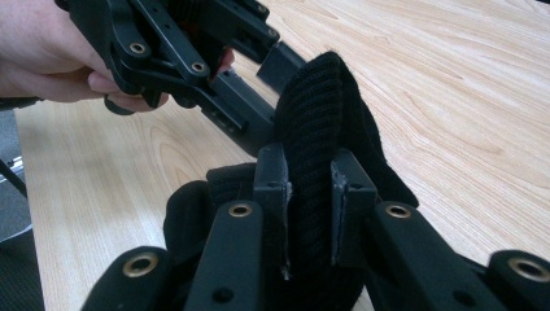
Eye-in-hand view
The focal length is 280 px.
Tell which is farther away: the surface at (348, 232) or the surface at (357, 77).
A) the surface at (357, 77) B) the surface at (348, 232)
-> A
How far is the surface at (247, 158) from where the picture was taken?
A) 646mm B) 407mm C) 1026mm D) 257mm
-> D
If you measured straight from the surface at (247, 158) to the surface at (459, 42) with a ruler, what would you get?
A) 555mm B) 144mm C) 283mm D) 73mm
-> C
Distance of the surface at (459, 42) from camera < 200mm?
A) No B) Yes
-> A
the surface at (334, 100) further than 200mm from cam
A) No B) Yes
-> A
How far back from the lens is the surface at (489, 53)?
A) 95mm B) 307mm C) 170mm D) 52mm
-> B
